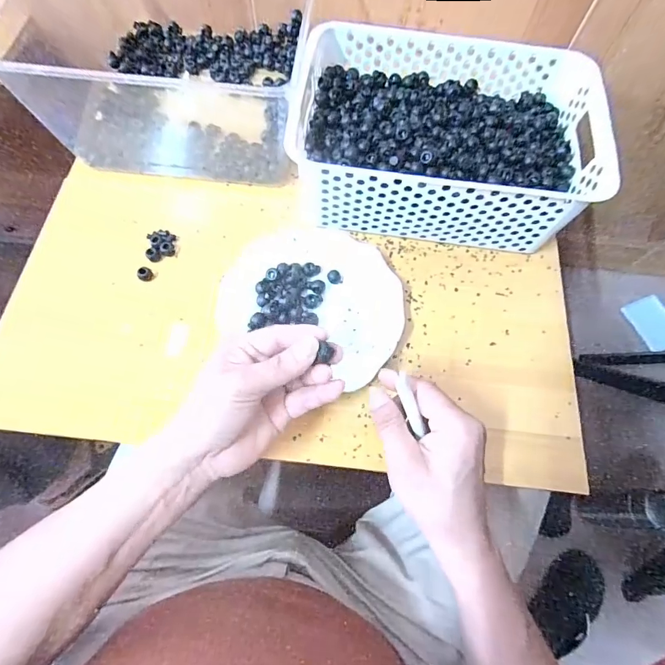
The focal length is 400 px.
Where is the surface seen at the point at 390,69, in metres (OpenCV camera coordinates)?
(0.067, -0.304, 0.464)

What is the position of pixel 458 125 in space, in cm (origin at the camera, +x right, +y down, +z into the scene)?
(13.5, -22.2, 43.0)

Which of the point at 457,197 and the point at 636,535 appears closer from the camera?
the point at 457,197

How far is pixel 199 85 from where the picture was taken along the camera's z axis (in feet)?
1.789

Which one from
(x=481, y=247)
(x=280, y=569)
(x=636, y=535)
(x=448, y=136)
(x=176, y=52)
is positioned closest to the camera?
(x=280, y=569)

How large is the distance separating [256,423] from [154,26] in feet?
1.932

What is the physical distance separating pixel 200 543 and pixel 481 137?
0.514 metres

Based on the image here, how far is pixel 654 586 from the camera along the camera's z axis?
2.454 ft

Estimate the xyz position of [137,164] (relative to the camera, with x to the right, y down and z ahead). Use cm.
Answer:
(-23.4, -20.2, 48.2)

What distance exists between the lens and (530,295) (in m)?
0.444

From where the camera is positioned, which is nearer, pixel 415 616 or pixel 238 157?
pixel 415 616

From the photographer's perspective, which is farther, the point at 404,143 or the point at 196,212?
the point at 196,212

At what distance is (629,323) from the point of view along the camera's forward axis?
37.78 inches

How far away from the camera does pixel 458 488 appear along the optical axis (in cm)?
27.1

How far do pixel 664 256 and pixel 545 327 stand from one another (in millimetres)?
711

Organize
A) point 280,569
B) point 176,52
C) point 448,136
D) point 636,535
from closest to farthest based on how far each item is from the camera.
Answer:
1. point 280,569
2. point 448,136
3. point 176,52
4. point 636,535

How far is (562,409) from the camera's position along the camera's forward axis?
39.7cm

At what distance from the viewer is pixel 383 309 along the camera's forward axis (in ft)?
1.382

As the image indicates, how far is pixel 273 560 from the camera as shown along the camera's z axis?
39.2cm

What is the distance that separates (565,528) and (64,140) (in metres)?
1.064

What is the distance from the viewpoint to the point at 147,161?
48.5 centimetres

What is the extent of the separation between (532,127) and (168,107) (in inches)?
17.73

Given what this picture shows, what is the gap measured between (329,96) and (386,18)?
0.207m
